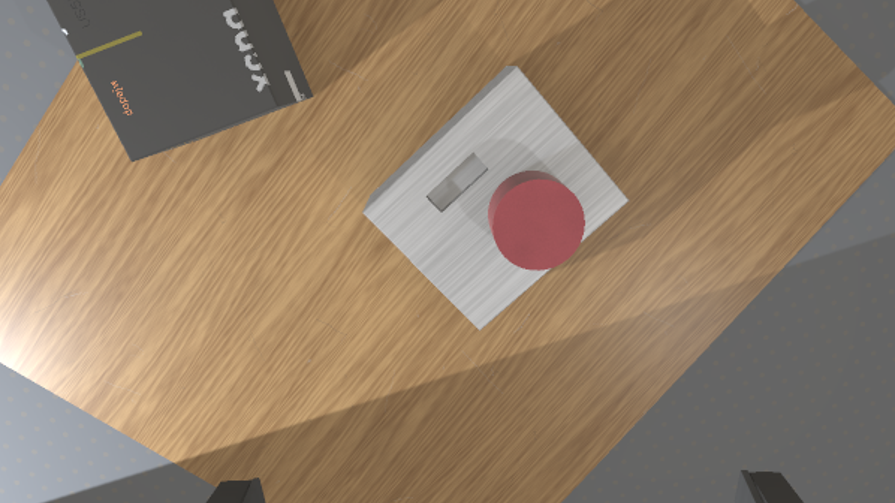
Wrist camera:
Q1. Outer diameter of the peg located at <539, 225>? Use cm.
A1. 4.2cm.

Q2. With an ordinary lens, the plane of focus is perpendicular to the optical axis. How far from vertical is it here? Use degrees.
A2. 75 deg.

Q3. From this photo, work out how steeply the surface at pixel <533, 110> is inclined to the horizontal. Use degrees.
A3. 0 deg.

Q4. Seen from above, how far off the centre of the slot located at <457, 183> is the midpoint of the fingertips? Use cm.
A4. 1.4cm.

